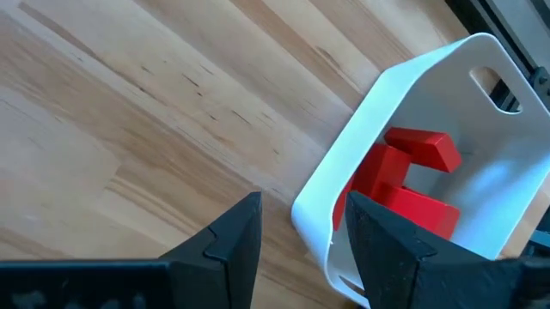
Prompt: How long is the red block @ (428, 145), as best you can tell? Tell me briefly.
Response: My estimate is 2.5 inches.

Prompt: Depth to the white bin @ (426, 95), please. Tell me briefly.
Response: It's about 10.6 inches away.

